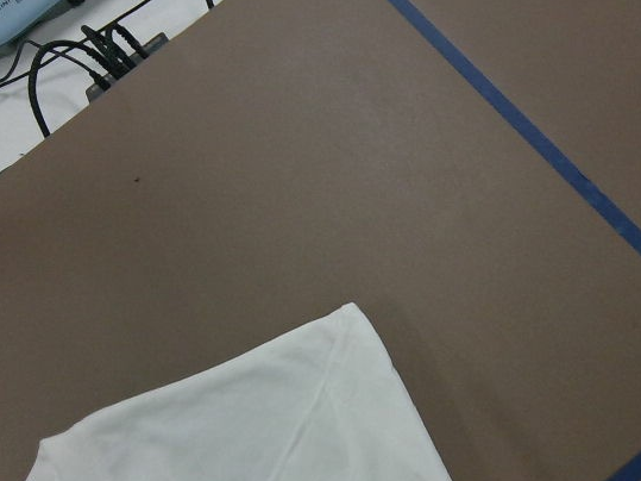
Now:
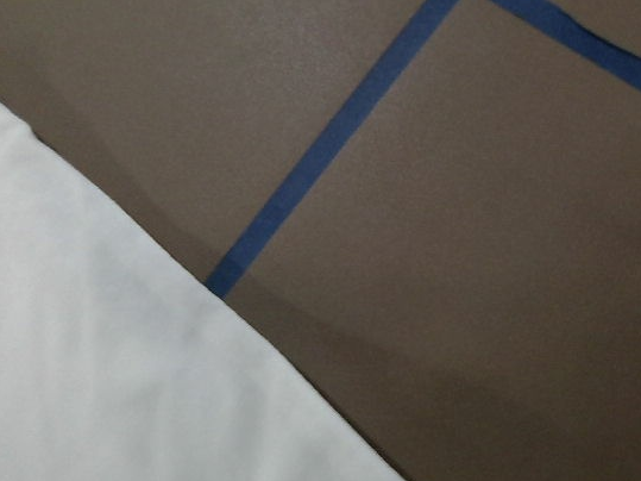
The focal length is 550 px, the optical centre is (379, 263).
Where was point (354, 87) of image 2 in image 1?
out of view
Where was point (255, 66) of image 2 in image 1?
[587, 378]
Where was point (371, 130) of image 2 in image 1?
out of view
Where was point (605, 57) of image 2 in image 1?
out of view
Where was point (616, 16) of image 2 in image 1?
out of view
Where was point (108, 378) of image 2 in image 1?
out of view
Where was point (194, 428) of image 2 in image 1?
out of view
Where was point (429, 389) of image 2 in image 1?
out of view
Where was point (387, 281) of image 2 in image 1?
out of view
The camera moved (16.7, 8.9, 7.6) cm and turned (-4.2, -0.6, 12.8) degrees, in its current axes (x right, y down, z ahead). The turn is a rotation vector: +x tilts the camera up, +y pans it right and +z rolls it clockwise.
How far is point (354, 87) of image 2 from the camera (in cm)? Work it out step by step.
Same point in image 1: out of view, so can't triangulate
Depth by eye ≈ 20.0 cm
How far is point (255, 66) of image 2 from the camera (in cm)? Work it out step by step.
Same point in image 1: (587, 378)
Lens distortion: small
Corrected for the turn = (587, 378) rotated by (4.2, 0.6, -12.8) degrees = (607, 288)
Shift in x = 607 − 255 = 352 px
Pixels from centre = 607 − 379 = 228 px
Depth = (focal length × move right − pixels from centre × move ahead) ÷ shift = (550 × 16.7 − 228 × 7.6) ÷ 352 = (9185 − 1732.8) ÷ 352 = 7452.2 ÷ 352 = 21.2 cm
